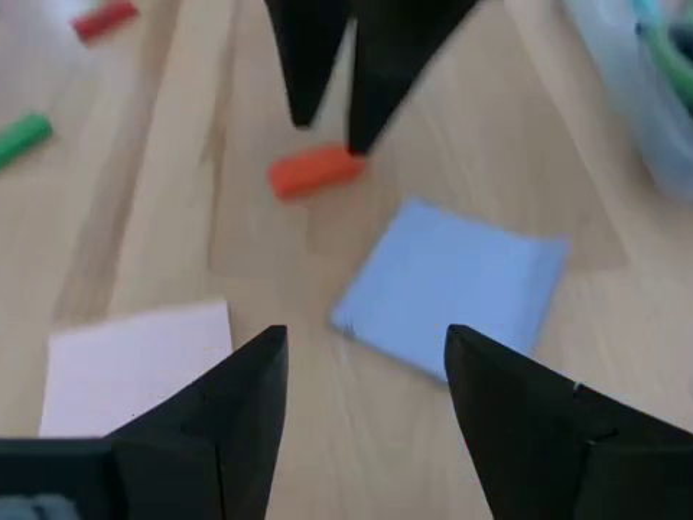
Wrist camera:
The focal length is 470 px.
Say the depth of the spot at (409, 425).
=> Maybe 6.8 inches.
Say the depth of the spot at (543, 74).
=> Maybe 11.0 inches.
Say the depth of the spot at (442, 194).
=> Maybe 9.2 inches.
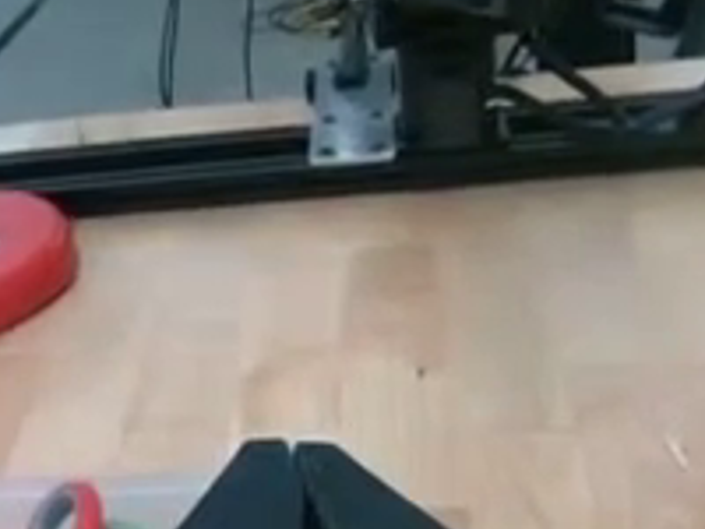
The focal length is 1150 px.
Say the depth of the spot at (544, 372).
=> Maybe 19.8 inches.
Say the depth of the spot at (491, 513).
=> Maybe 16.6 inches.
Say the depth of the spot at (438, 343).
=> Maybe 20.8 inches.
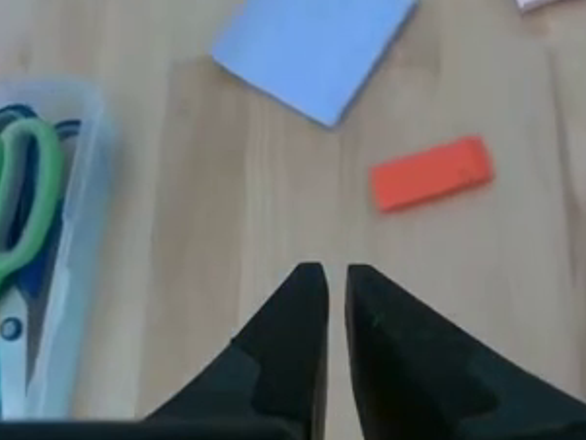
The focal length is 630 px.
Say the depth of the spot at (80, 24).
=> Maybe 14.1 inches.
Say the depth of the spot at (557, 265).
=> Maybe 9.9 inches.
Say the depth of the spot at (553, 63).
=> Maybe 10.8 inches.
